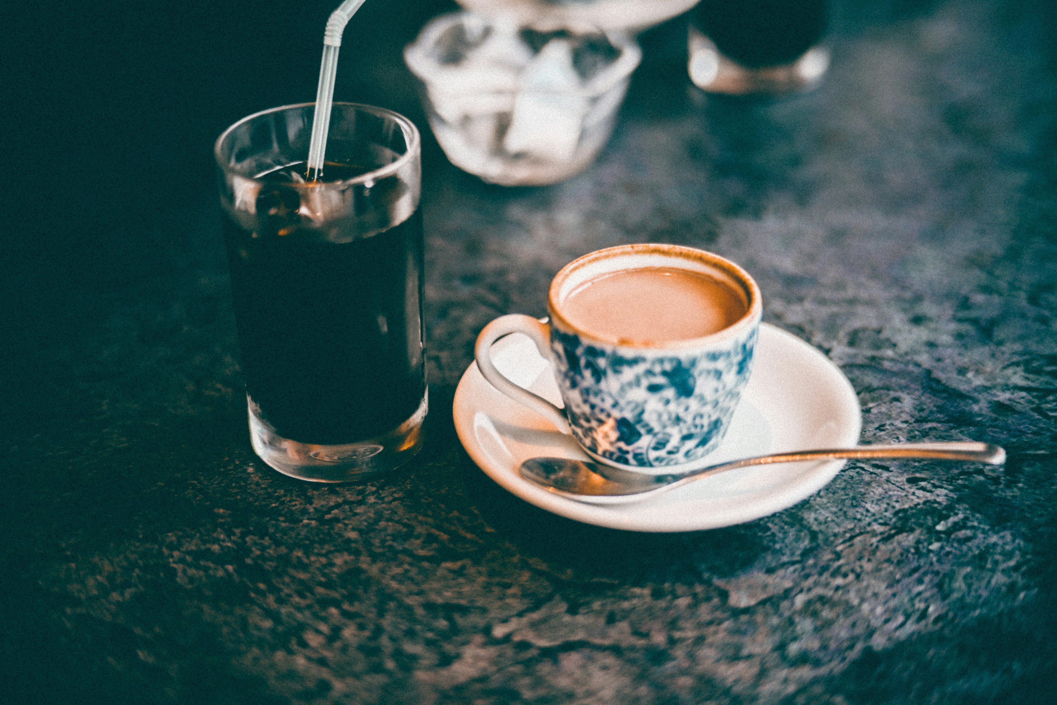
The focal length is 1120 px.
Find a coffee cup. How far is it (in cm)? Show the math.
Location: (642, 352)
Edges: (492, 384), (758, 327)
Span in the image = √((758 - 492)² + (384 - 327)²) = 272 px
Actual span ≈ 7.8 cm
Distance = focal length · actual span / span in the image = 1120 · 7.8 / 272 = 32.1 cm
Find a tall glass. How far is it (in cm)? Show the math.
Location: (329, 290)
Edges: (313, 106), (342, 480)
Span in the image = √((342 - 313)² + (480 - 106)²) = 375 px
Actual span ≈ 10.7 cm
Distance = focal length · actual span / span in the image = 1120 · 10.7 / 375 = 32.0 cm
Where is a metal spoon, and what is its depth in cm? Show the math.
Location: (644, 483)
Edges: (521, 475), (999, 449)
Span in the image = √((999 - 521)² + (475 - 449)²) = 479 px
Actual span ≈ 13.5 cm
Distance = focal length · actual span / span in the image = 1120 · 13.5 / 479 = 31.6 cm
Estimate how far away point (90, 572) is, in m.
0.307
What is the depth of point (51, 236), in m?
0.452
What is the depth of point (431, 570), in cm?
30.7
